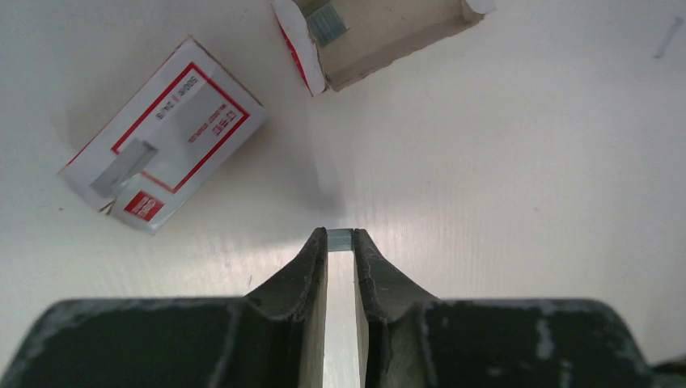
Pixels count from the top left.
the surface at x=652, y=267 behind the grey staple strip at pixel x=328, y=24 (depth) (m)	0.082
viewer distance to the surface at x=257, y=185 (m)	0.152
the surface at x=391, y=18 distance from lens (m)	0.140
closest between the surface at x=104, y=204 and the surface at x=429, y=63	surface at x=104, y=204
